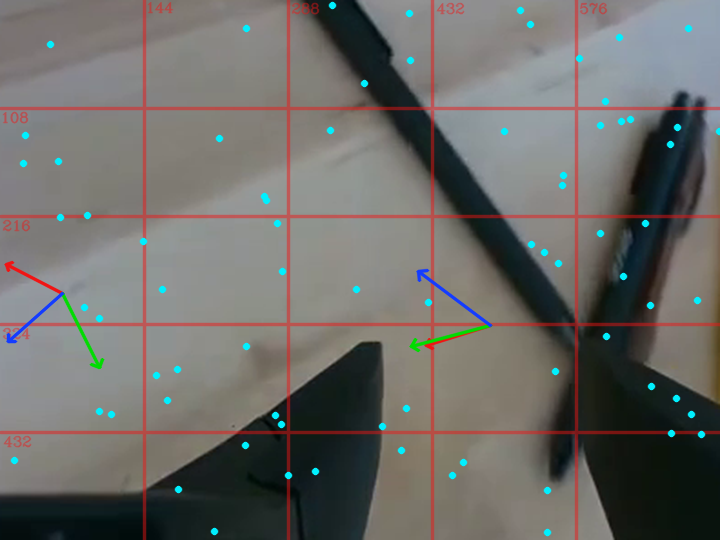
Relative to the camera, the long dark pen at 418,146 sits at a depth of 0.171 m.
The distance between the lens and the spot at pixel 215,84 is 0.163 m.
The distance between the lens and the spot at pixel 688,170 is 0.197 m.
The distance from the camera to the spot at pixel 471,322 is 0.165 m.
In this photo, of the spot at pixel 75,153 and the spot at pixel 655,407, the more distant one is the spot at pixel 75,153.
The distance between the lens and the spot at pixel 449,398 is 0.158 m.
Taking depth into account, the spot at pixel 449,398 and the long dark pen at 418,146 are 0.072 m apart.
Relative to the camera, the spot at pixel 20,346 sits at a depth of 0.134 m.
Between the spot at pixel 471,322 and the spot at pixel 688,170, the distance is 0.104 m.
